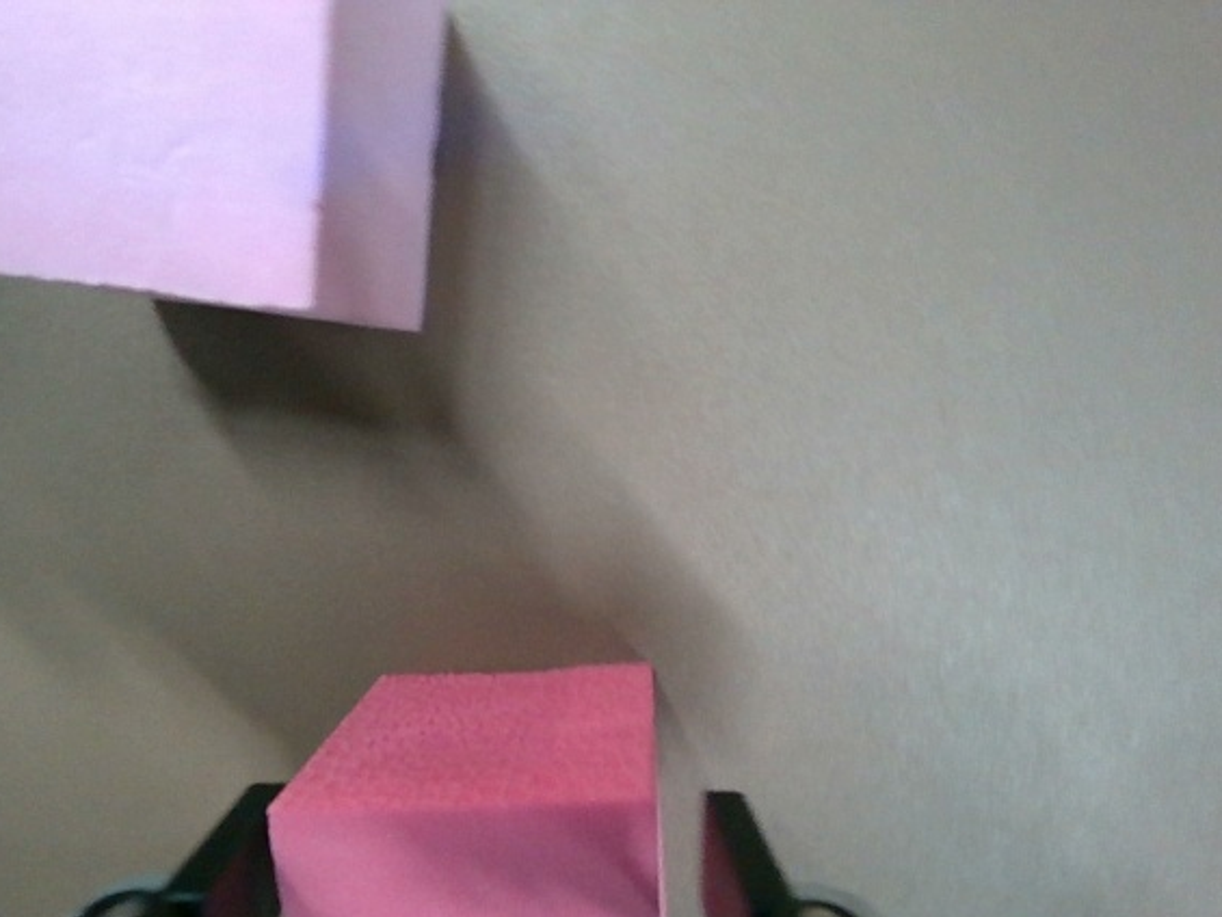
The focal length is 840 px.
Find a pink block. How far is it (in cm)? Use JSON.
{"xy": [463, 838], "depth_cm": 12.4}
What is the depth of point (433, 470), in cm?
17.6
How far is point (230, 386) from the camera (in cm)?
17.7
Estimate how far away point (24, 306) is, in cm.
17.8
